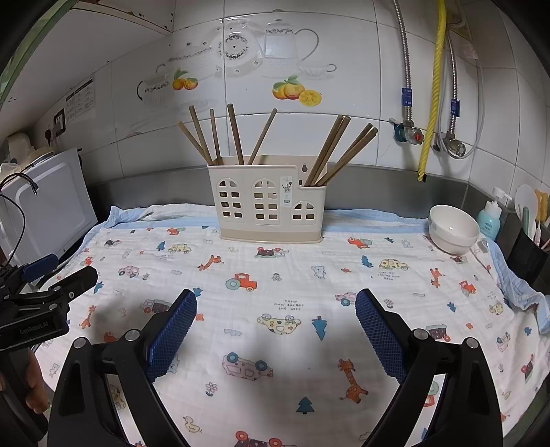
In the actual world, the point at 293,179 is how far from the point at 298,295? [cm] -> About 16.7 centimeters.
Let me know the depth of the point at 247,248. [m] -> About 0.366 meters.
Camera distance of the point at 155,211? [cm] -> About 45.8 centimeters.
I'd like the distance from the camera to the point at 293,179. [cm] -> About 31.1 centimeters.
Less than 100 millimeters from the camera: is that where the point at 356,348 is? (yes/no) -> No.
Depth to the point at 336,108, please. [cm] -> About 36.7 centimeters.
